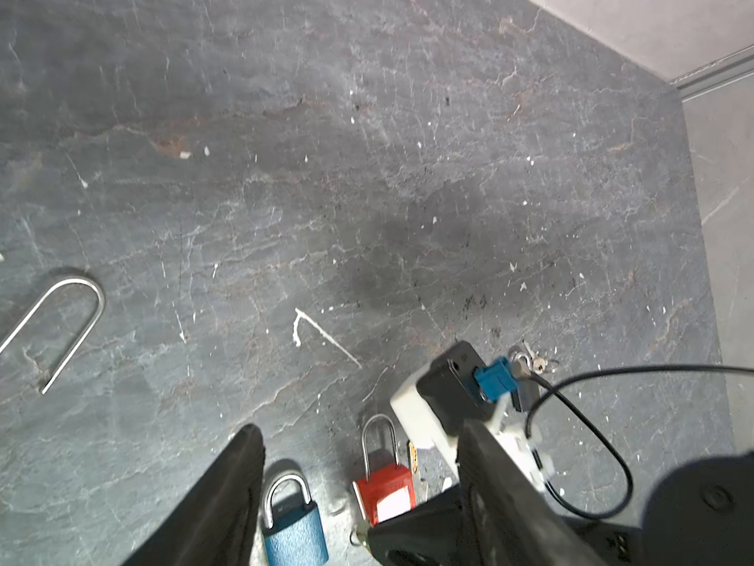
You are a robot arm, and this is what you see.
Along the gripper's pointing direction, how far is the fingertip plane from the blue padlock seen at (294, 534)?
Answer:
Roughly 6 centimetres.
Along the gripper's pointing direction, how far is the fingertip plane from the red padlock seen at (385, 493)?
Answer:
Roughly 9 centimetres.
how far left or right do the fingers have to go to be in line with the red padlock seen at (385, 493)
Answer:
2 centimetres right.
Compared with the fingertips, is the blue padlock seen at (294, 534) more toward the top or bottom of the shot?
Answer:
Bottom.
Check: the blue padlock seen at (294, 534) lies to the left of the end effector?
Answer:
Yes.
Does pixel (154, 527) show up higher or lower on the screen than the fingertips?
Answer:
Lower.
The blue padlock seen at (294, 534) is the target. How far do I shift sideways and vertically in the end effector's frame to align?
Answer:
4 centimetres left, then 17 centimetres down.
